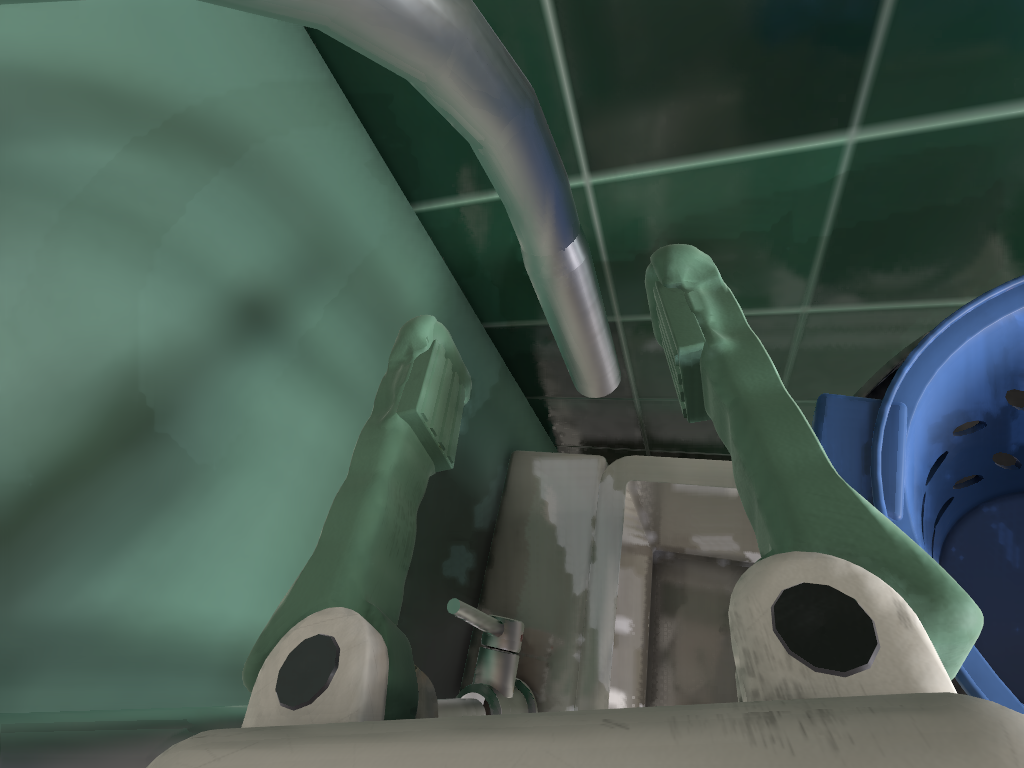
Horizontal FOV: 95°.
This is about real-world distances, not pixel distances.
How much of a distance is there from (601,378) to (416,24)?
6.43 inches

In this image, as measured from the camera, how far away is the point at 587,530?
47.1 cm

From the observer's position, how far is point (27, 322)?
15.8 cm

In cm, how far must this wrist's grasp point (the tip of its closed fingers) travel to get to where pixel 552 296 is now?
5.1

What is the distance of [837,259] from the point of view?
1.086ft

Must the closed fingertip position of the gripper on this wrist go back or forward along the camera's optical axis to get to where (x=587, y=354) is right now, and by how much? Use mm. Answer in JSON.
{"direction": "forward", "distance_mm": 77}

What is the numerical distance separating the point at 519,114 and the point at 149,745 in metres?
0.205

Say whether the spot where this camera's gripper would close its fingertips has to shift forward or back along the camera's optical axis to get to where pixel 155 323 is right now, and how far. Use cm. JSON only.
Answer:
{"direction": "forward", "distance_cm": 6.1}

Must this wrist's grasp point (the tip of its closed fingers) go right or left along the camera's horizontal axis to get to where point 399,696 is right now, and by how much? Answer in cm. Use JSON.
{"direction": "left", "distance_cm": 2.7}

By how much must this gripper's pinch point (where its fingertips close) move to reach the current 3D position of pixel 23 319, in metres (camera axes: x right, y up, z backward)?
(-0.176, 0.006, -0.023)

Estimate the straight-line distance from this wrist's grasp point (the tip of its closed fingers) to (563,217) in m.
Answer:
0.045

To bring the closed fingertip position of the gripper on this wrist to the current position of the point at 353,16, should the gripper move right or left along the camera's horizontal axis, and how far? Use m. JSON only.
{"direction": "left", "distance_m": 0.041}

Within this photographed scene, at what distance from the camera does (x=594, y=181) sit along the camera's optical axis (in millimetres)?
316

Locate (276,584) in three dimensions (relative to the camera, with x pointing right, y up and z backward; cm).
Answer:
(-12.7, -10.8, -25.1)

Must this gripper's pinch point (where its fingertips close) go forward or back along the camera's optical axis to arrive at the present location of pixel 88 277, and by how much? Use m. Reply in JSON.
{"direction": "forward", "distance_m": 0.040}

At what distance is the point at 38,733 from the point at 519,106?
0.648 feet

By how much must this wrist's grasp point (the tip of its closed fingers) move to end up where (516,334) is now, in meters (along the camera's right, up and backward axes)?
(-0.006, 0.036, -0.354)

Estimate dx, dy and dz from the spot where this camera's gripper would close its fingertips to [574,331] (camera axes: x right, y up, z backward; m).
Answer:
(0.015, 0.007, -0.063)

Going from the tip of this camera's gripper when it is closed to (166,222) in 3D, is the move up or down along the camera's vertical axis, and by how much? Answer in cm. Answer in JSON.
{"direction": "up", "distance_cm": 5.3}

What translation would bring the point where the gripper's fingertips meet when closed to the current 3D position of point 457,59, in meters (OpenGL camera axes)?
(-0.023, 0.058, 0.029)
